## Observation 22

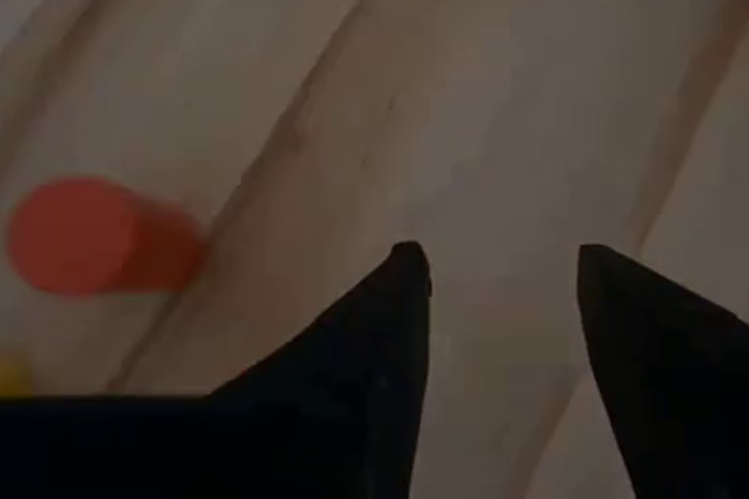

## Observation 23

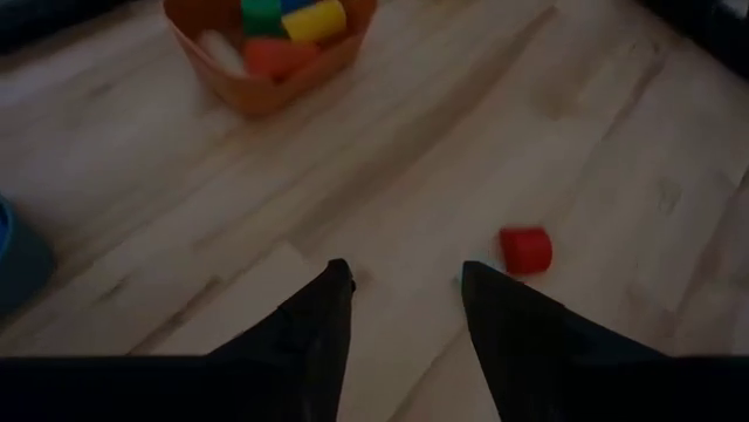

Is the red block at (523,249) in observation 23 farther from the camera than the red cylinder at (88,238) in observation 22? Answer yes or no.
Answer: Yes
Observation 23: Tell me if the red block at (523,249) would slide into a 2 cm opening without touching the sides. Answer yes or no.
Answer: No
